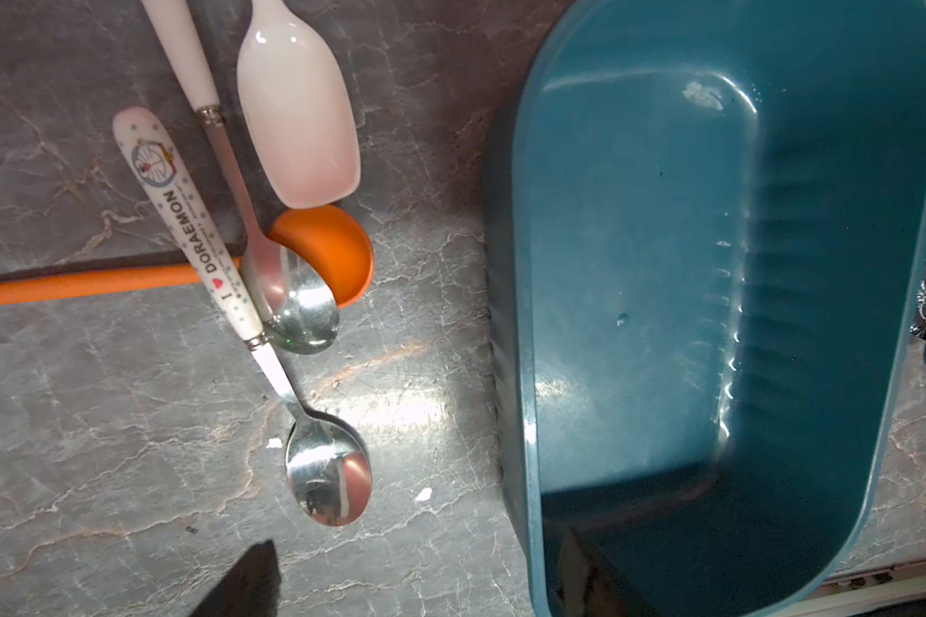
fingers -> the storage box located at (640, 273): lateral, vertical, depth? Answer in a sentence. 10.7 centimetres to the right, 1.3 centimetres up and 13.3 centimetres forward to get there.
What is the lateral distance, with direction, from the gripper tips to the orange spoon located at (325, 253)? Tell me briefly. Just about 3.8 centimetres to the left.
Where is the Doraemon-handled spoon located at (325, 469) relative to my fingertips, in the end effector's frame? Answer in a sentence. The TCP reaches the Doraemon-handled spoon located at (325, 469) after a tool-frame translation of 4.3 centimetres to the left, 5.4 centimetres down and 8.0 centimetres forward.
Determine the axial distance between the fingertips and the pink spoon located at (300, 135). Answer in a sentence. I'd say 10.5 centimetres.
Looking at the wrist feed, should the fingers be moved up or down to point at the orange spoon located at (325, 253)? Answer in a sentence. It's up.
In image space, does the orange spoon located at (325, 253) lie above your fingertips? Yes.
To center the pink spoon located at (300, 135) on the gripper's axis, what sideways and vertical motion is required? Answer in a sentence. The alignment correction needed for the pink spoon located at (300, 135) in gripper coordinates is 4.4 centimetres to the left and 7.5 centimetres up.
